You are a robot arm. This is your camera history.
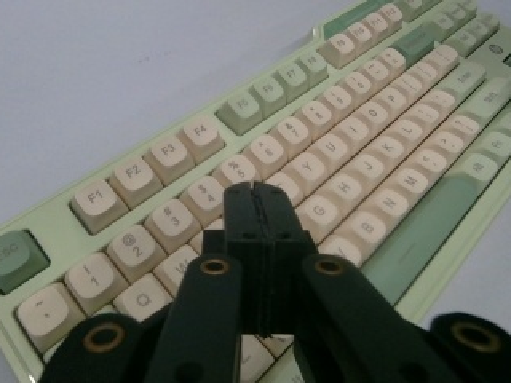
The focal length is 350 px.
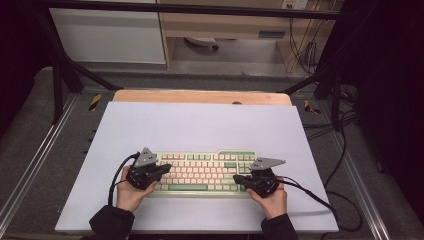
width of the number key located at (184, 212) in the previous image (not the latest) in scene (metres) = 0.017
